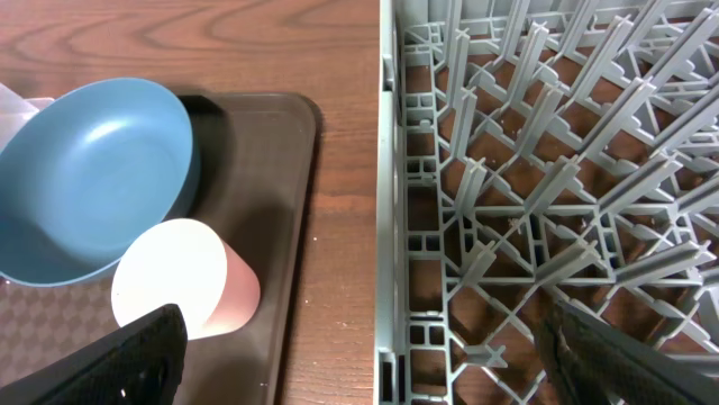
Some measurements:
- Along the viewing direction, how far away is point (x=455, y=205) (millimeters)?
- 280 mm
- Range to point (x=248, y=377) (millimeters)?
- 275 mm
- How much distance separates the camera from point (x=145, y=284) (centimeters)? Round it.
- 22 cm
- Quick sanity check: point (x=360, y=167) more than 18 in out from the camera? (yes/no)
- no
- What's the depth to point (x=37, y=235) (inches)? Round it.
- 13 in
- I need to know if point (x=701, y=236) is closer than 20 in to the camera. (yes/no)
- yes
